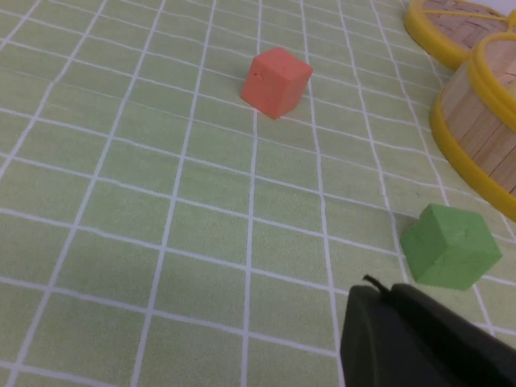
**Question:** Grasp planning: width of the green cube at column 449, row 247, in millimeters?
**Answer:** I'd say 55 mm.

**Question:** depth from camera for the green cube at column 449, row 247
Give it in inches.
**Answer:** It's about 10.5 in away.

